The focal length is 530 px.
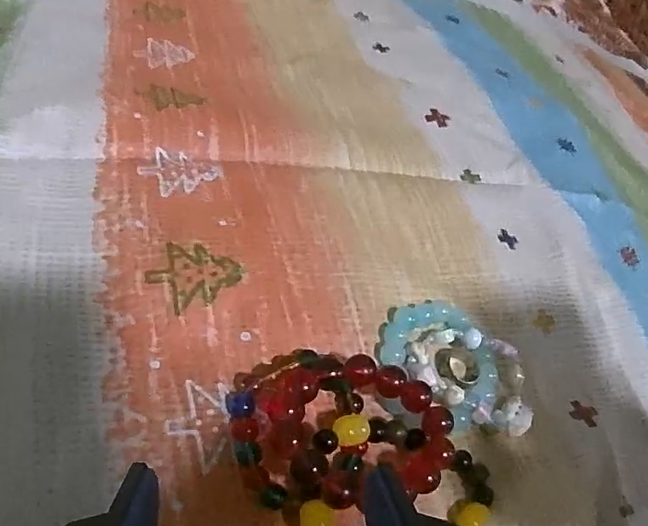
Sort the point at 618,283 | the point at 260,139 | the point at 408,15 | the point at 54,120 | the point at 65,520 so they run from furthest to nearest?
1. the point at 408,15
2. the point at 618,283
3. the point at 260,139
4. the point at 54,120
5. the point at 65,520

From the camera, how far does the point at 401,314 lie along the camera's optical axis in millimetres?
248

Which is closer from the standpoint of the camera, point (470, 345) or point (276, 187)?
point (470, 345)

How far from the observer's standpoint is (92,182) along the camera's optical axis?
0.793 ft

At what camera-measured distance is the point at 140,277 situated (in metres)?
0.216

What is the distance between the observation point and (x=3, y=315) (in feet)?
0.598

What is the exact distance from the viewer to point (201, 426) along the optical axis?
18.2 cm

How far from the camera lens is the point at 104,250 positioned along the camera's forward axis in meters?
0.219

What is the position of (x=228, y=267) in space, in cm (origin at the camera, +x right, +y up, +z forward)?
(-4.3, -0.2, 23.4)

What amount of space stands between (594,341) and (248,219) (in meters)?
0.217

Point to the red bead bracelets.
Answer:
(341, 443)

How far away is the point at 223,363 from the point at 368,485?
110mm

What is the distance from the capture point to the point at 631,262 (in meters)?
0.368

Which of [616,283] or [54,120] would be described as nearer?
[54,120]

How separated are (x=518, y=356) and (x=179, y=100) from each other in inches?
9.66

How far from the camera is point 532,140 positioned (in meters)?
0.421

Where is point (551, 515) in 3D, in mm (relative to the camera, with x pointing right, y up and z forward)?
(109, -111, 206)

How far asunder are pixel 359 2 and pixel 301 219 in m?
0.352
